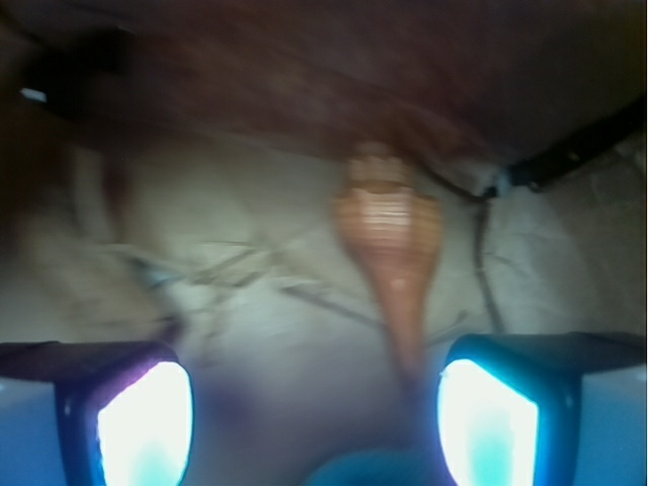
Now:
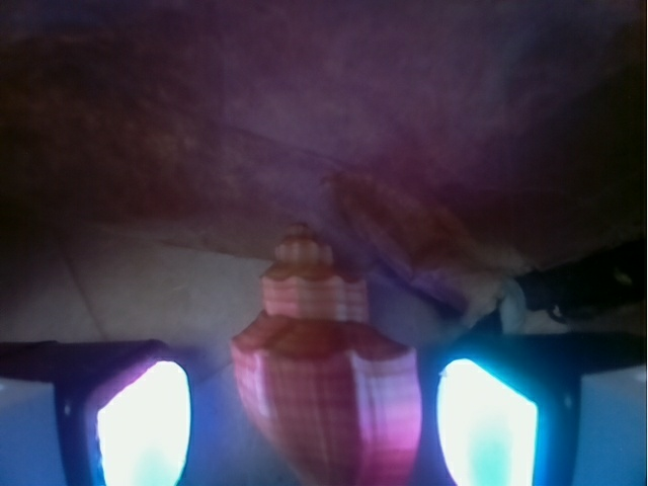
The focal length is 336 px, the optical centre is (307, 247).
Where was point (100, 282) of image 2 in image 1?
[235, 171]
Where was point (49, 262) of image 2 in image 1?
[198, 157]
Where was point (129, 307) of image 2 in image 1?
[256, 187]
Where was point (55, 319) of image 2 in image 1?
[207, 193]
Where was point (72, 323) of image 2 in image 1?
[219, 195]
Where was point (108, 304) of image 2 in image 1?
[242, 184]
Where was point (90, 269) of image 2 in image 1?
[227, 163]
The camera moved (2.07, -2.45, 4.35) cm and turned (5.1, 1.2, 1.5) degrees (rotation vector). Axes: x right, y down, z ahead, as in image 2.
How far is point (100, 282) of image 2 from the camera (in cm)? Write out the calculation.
In image 1: (235, 171)
Lens distortion: too large to triangulate
Depth ≈ 7.9 cm
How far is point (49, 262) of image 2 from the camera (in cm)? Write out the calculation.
In image 1: (198, 157)
Lens distortion: too large to triangulate
Depth ≈ 7.8 cm
